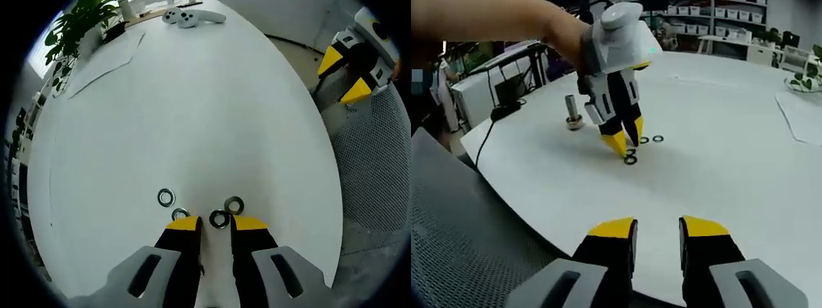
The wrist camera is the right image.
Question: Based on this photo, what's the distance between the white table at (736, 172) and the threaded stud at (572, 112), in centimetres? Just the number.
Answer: 31.4

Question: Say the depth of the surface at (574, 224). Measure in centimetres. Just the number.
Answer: 20.6

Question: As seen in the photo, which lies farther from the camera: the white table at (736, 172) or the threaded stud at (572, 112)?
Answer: threaded stud

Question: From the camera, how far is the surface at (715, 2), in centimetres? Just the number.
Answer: 311.5

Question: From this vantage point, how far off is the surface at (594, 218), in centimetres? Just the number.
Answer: 21.1

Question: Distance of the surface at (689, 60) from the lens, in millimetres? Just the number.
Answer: 786

